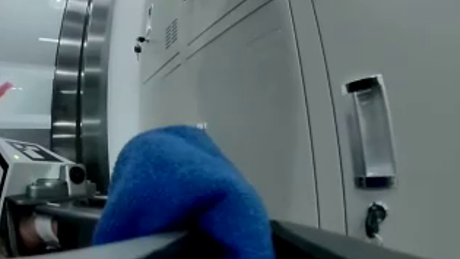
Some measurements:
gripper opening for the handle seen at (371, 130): 38 mm
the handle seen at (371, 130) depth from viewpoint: 195 mm
